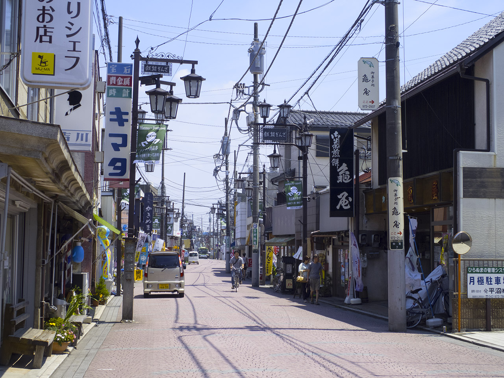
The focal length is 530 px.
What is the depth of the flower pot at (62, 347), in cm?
1018.8
